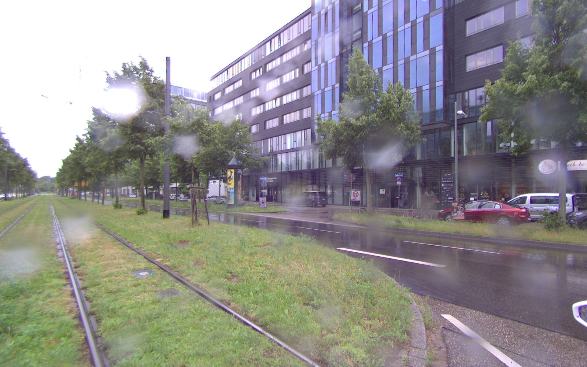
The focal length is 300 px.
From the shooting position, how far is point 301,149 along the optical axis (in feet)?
153

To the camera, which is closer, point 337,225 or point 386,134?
point 386,134

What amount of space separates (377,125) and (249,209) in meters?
13.3

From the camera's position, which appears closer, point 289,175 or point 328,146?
point 328,146

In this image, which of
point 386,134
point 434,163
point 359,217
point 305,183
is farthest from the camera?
point 305,183

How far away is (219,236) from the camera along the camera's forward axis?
9843 mm

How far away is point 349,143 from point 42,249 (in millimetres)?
15574

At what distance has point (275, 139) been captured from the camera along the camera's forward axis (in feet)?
179

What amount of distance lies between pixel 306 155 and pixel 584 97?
36250 mm

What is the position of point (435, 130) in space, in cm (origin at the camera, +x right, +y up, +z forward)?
(1514, 572, 3255)

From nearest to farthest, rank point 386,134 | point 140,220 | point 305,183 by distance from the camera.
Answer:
point 140,220 → point 386,134 → point 305,183

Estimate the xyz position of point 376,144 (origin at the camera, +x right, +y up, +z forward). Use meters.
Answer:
(5.00, 2.44, 18.54)

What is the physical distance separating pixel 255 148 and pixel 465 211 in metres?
23.8

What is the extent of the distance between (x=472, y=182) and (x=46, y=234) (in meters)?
30.3

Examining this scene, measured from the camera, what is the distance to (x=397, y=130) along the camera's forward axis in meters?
17.9

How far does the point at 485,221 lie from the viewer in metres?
15.4

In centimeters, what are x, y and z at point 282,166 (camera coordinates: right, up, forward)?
(-226, 314, 5046)

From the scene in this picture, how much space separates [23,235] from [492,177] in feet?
102

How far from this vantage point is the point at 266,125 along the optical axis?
53.8m

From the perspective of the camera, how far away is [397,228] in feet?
46.7

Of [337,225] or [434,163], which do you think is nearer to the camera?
[337,225]

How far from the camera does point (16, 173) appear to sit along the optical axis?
5980 centimetres

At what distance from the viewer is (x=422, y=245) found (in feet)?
44.7
